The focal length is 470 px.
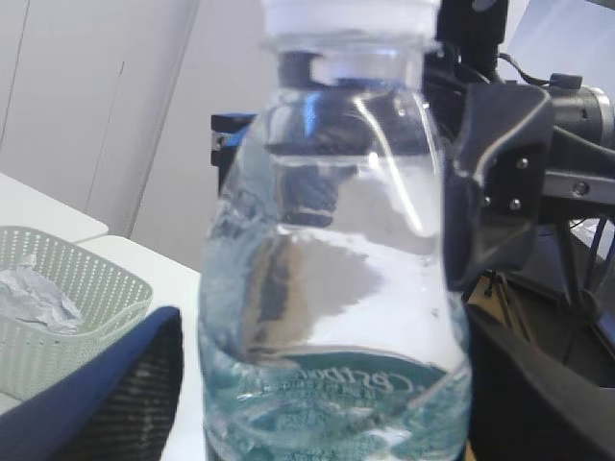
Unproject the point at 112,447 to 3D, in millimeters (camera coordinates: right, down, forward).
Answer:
(-33, 40, 82)

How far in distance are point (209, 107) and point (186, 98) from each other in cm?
10.1

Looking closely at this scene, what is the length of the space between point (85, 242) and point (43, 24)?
2.563ft

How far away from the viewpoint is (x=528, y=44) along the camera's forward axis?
2729 millimetres

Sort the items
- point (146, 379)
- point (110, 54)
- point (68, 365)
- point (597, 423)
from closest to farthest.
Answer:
point (597, 423) < point (146, 379) < point (68, 365) < point (110, 54)

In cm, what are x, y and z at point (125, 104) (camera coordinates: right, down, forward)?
(-62.9, -38.4, 164.4)

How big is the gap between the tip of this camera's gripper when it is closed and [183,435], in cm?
42.2

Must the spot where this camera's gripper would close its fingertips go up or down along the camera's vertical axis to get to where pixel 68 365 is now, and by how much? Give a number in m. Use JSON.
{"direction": "down", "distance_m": 0.106}

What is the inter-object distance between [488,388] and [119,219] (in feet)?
6.534

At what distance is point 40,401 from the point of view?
0.077 metres

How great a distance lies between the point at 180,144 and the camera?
184.4 cm

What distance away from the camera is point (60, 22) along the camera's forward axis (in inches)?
50.07

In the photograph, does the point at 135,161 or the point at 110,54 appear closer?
the point at 110,54

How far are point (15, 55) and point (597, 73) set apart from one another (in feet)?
9.020

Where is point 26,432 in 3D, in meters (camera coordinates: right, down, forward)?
(-0.040, 0.031, 0.068)

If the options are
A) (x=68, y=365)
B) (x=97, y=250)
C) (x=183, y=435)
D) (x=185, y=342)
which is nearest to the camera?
(x=68, y=365)

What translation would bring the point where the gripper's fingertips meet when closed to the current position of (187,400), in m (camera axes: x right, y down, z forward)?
(-0.134, 0.173, 0.404)

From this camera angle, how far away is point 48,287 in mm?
538

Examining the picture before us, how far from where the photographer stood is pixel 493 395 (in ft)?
0.313

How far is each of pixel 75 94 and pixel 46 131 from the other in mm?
138

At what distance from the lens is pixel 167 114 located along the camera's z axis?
6.028 feet

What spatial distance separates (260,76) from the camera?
5.440ft

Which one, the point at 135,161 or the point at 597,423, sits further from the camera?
the point at 135,161

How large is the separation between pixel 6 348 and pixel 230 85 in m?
1.409

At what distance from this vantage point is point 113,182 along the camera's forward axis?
1.782 meters

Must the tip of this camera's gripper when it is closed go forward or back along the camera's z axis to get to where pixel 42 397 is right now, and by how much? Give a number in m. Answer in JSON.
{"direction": "back", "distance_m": 0.042}

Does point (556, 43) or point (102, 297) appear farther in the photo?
point (556, 43)
